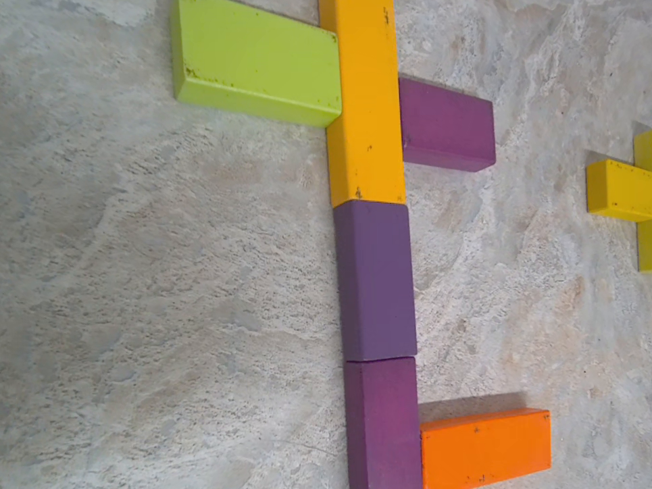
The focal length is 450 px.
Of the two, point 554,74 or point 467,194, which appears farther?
point 554,74

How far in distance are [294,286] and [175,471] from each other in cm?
7.4

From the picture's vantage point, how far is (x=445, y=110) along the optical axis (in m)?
0.21

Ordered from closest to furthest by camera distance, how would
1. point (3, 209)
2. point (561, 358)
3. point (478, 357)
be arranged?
point (3, 209) < point (478, 357) < point (561, 358)

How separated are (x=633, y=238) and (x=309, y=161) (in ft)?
0.80

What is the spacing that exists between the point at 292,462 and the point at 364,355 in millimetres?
47

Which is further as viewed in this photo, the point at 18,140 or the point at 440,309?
the point at 440,309

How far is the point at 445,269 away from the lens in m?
0.22

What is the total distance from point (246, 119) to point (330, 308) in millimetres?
74

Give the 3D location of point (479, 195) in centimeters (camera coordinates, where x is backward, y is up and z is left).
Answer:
(-23.6, 2.2, -7.8)

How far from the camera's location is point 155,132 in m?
0.16

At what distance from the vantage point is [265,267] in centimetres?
17.2

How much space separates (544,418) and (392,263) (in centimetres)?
11.7

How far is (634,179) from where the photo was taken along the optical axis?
0.29 metres

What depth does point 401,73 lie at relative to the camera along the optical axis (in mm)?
221

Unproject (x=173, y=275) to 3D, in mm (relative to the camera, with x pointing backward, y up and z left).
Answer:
(-155, -11, 51)

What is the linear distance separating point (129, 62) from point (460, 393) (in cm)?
18.4

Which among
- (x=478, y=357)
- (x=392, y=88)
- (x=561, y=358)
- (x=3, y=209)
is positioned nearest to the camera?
(x=3, y=209)

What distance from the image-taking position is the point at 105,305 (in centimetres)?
14.4

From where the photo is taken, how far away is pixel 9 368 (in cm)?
12.9

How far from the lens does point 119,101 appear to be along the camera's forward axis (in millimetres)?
158

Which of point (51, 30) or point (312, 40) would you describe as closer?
point (51, 30)

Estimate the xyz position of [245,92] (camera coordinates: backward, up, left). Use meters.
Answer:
(-0.166, 0.047, 0.027)
